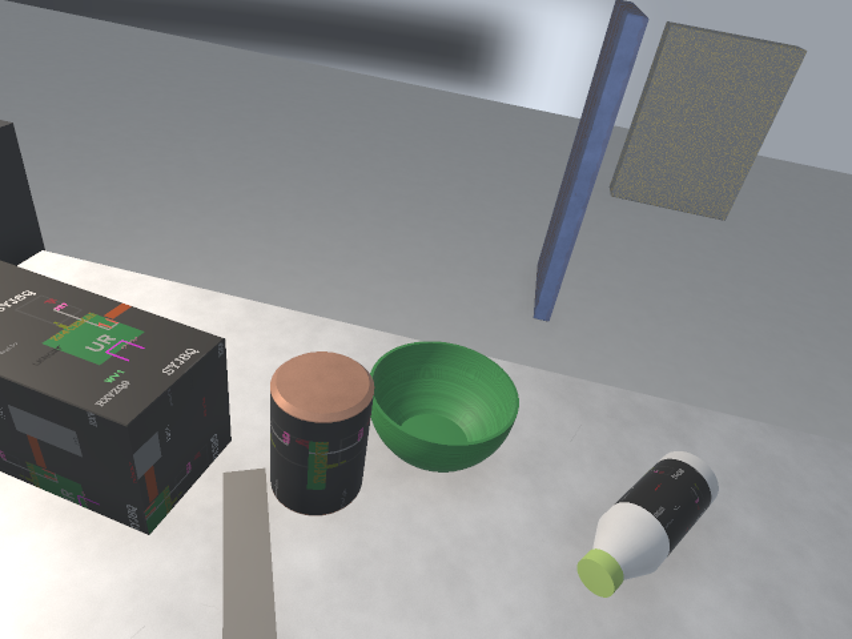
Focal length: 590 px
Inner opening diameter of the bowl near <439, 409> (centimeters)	12.3
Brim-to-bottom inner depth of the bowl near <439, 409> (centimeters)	6.3
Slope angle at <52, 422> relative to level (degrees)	90
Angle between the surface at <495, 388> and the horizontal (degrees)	80
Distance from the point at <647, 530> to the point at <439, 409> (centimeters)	20.9
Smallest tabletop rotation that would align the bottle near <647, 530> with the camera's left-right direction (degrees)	43
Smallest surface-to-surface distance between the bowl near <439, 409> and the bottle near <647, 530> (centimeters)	9.3
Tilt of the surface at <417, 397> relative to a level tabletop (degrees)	49
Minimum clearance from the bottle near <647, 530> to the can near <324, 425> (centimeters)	17.4
